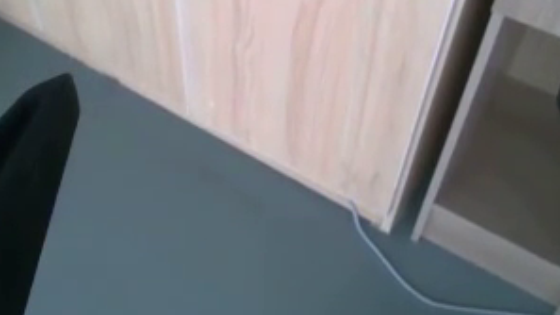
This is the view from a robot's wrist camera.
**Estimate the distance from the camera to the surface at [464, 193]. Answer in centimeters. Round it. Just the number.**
108

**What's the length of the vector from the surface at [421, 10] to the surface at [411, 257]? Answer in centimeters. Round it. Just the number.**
52

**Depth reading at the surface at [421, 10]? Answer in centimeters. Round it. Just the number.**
77

